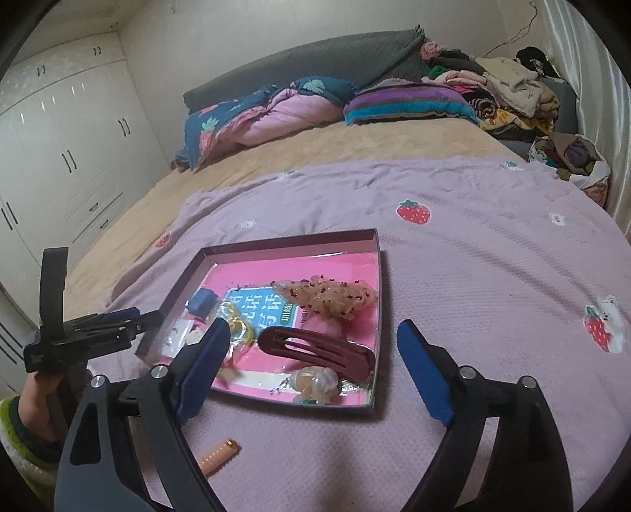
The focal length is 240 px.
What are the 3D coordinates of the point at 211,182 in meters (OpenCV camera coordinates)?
(-0.419, -0.312, 0.902)

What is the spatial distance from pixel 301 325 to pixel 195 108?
7.797 feet

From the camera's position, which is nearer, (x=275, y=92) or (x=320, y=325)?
(x=320, y=325)

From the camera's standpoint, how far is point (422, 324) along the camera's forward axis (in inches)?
8.93

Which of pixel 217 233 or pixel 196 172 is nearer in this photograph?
pixel 217 233

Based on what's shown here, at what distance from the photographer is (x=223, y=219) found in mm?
525

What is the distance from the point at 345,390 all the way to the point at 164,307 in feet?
0.938

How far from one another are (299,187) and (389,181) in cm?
20.5

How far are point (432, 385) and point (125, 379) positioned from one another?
15.87 inches

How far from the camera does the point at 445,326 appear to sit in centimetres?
21.5

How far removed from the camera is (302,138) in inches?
39.55

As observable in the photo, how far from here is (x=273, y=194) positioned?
55.2cm

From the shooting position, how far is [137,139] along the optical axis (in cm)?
192.2

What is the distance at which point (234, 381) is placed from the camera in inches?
9.22

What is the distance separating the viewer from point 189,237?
20.08 inches

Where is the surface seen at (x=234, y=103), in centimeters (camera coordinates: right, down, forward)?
(-45.0, -88.7, 112.6)

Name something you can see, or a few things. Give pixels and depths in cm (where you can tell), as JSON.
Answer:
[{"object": "blue ring box", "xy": [202, 301]}, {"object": "pearl clip", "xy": [317, 384], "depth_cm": 17.8}, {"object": "lace bow clip", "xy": [327, 295]}, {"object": "maroon hair clip", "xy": [315, 347], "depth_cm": 21.7}, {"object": "shallow box", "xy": [378, 275]}, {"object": "white wardrobe", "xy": [59, 138]}]

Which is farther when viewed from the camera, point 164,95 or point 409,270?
point 164,95
